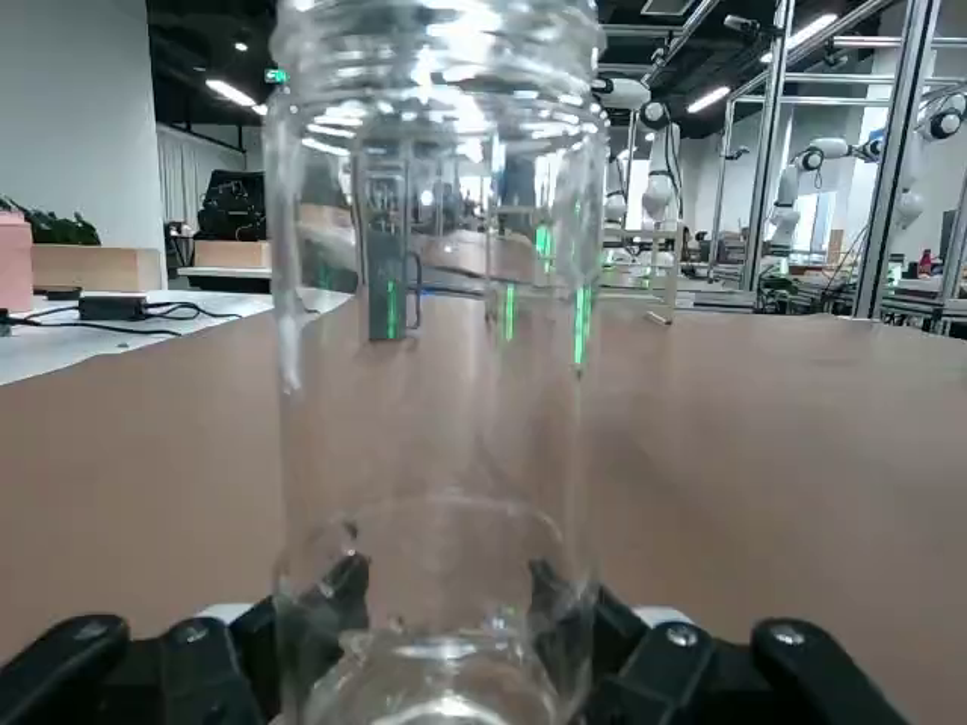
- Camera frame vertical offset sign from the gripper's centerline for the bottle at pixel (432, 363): up
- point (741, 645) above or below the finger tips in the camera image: below
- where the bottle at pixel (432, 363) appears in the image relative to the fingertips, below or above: above
